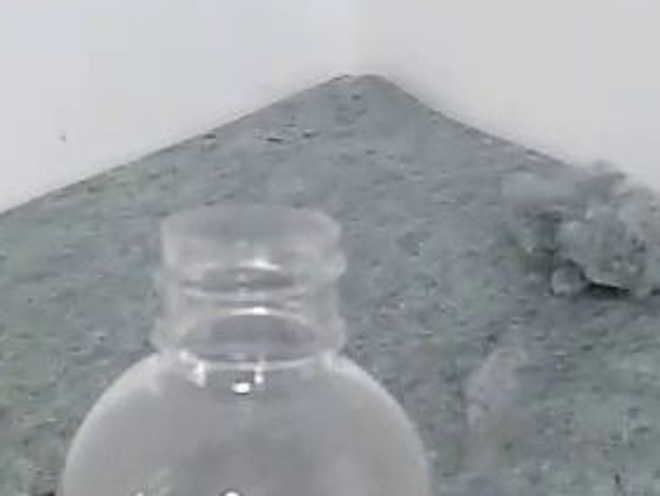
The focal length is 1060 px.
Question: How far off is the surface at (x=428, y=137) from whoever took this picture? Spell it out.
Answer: twenty-three inches

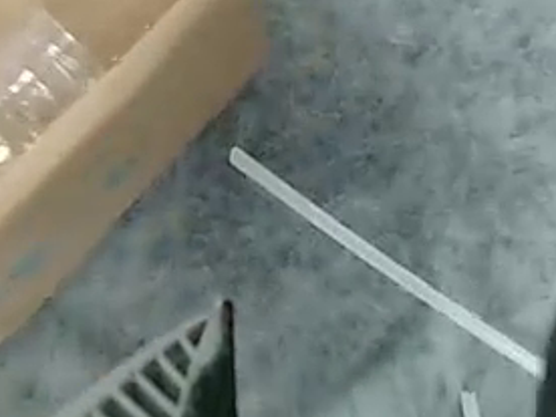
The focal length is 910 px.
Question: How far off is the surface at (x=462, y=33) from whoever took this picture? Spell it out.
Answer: seven inches

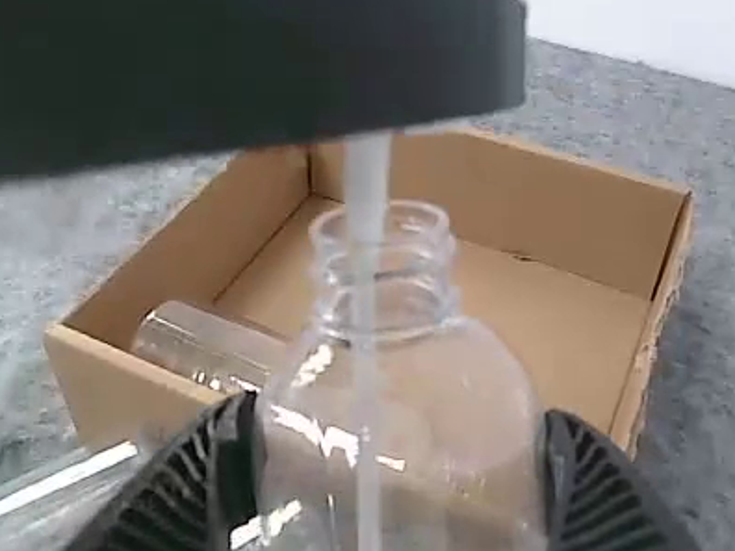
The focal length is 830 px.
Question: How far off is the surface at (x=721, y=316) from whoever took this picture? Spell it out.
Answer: twelve inches

